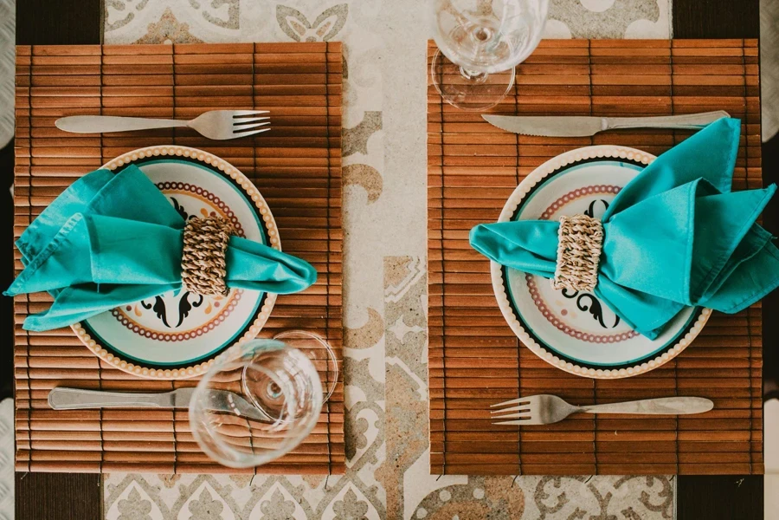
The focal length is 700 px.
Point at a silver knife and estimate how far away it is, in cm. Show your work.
Location: (597, 124)
Opposite edges: (488, 122), (729, 115)
Span in the image = √((729 - 488)² + (122 - 115)²) = 241 px
Physical span ≈ 22.8 cm
Depth = focal length × physical span / span in the image = 700 × 22.8 / 241 = 66.2 cm
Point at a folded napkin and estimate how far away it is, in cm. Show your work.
Location: (127, 250)
Opposite edges: (18, 248), (314, 271)
Span in the image = √((314 - 18)² + (271 - 248)²) = 297 px
Physical span ≈ 26.1 cm
Depth = focal length × physical span / span in the image = 700 × 26.1 / 297 = 61.5 cm
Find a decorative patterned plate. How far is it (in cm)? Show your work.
Location: (581, 312)
Opposite edges: (558, 156), (601, 378)
Span in the image = √((601 - 558)² + (378 - 156)²) = 226 px
Physical span ≈ 20.9 cm
Depth = focal length × physical span / span in the image = 700 × 20.9 / 226 = 64.7 cm
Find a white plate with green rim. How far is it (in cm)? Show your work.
Location: (187, 313)
Opposite edges: (159, 377), (216, 157)
Span in the image = √((216 - 159)² + (377 - 157)²) = 227 px
Physical span ≈ 21.3 cm
Depth = focal length × physical span / span in the image = 700 × 21.3 / 227 = 65.7 cm
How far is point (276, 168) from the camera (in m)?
0.676
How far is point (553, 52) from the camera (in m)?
0.673
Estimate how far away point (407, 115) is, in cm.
68.5
